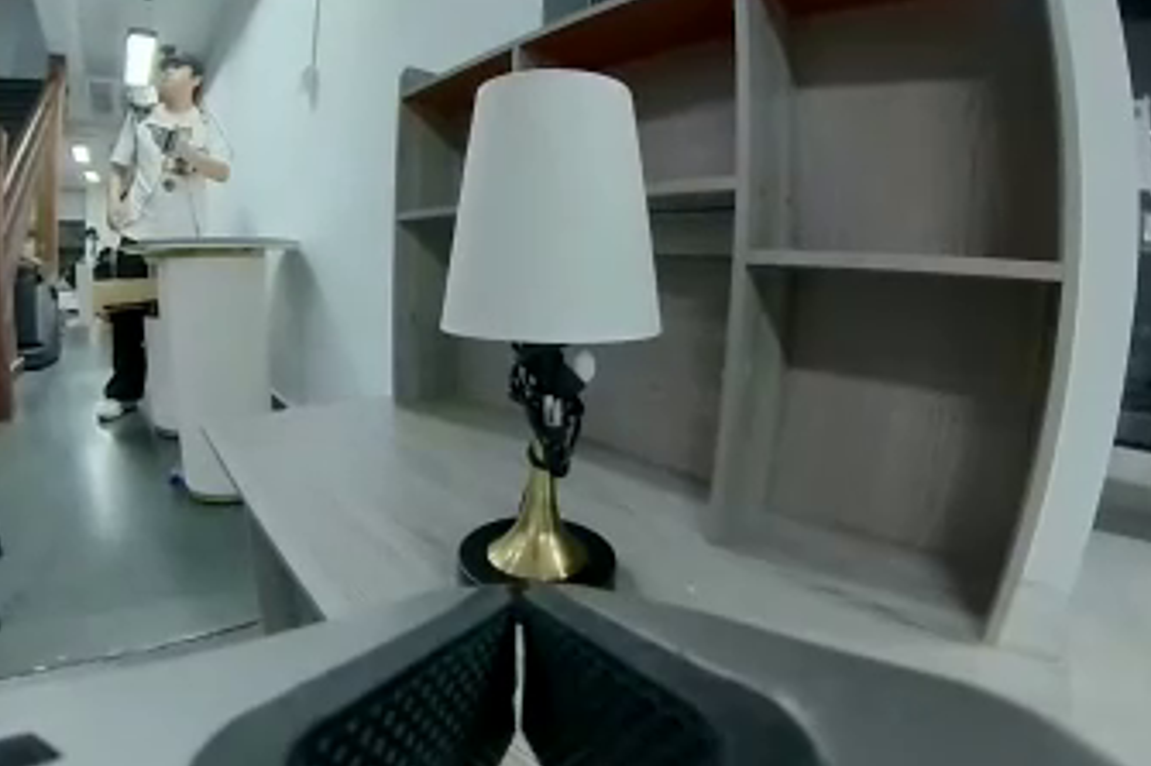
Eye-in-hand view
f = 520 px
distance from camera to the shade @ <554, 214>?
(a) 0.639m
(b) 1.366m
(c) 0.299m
(c) 0.299m

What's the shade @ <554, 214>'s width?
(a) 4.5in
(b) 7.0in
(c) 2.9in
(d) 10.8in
(a) 4.5in

